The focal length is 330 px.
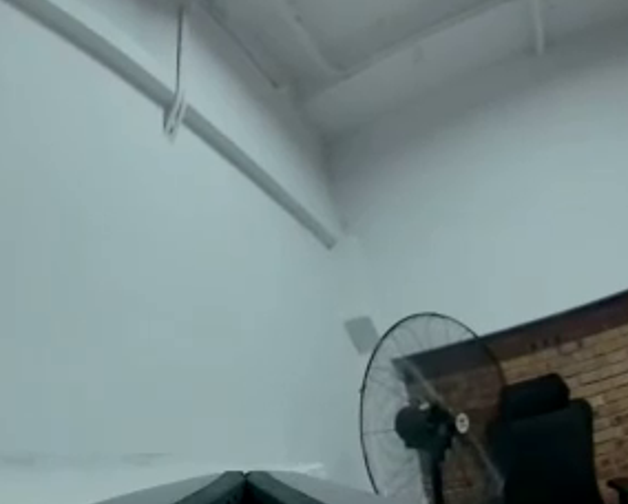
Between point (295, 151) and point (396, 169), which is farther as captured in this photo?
point (396, 169)

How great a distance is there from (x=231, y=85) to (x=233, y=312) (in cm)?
114.2

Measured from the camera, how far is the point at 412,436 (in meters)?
1.052

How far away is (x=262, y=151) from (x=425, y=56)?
56.54 inches

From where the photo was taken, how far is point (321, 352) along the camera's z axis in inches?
56.60

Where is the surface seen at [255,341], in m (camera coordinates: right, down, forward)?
(-0.181, 0.285, 1.026)

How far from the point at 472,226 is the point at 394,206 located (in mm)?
477

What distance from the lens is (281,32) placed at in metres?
2.012

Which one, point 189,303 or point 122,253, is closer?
point 122,253

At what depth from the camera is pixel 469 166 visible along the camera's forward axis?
2.002 metres

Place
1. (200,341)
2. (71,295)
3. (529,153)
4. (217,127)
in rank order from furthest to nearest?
(529,153), (217,127), (200,341), (71,295)

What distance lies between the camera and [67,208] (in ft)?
1.929

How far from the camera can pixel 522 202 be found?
1.783 meters

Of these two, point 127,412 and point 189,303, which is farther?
point 189,303

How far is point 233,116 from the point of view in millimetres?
1393

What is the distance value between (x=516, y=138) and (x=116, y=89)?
2075mm

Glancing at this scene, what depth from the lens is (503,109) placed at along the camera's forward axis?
2.036m

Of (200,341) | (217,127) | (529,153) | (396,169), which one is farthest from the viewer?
(396,169)

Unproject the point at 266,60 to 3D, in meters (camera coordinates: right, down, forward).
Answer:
(-0.259, -1.245, 2.062)

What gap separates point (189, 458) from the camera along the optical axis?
0.618 meters

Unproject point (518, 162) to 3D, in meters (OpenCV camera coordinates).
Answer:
(1.179, -0.531, 1.873)

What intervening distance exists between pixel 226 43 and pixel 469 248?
170.7 centimetres

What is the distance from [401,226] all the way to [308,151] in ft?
2.435
